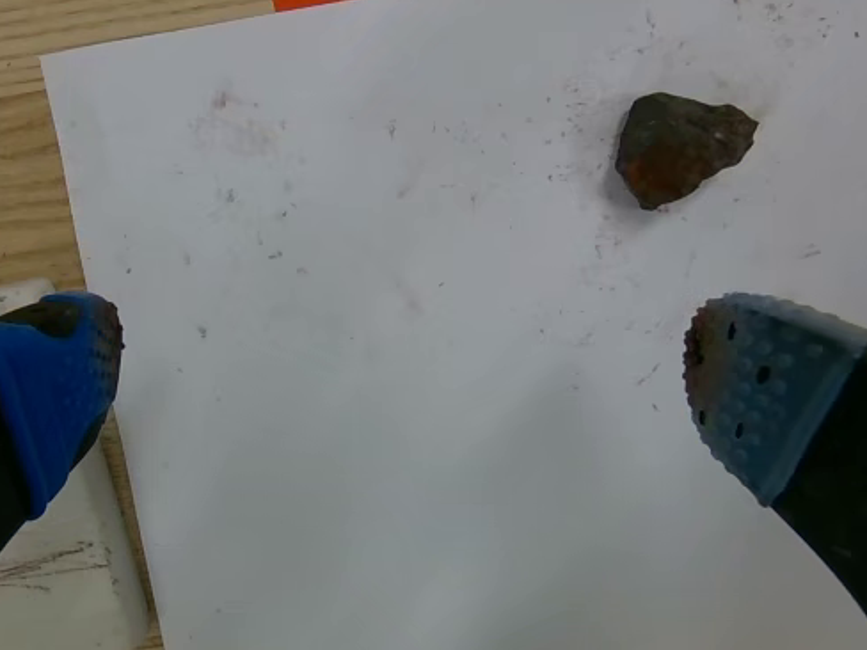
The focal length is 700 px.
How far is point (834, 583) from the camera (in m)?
0.187
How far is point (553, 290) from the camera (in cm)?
17.5
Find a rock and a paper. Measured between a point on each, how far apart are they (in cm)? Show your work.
Rock: at (681, 148), depth: about 15.2 cm
Paper: at (446, 425), depth: about 18.2 cm
Difference across the image: about 8.0 cm
Depth difference = 18.2 - 15.2 = 3.0 cm
Straight-line distance = sqrt(difference across the image^2 + depth difference^2) = sqrt(8.0^2 + 3.0^2) = 8.5 cm
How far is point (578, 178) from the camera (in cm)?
16.9
